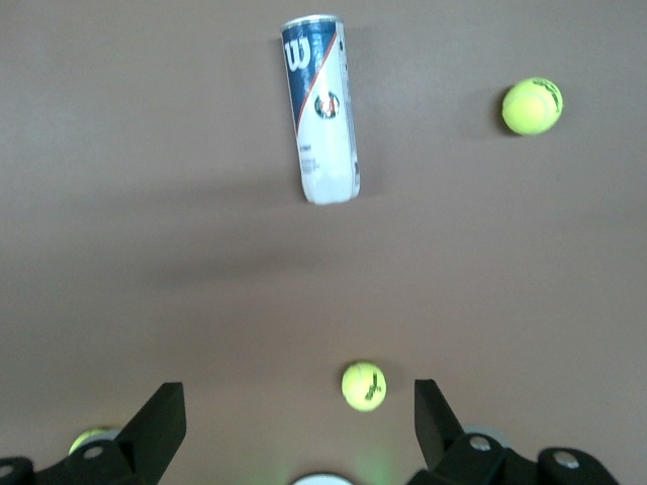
The can at (313, 37) - up or down from the gripper's centerline in the wrist image?
A) down
B) up
-> B
Tell me the distance from the viewpoint to the can at (313, 37).
A) 692 mm
B) 425 mm
-> B
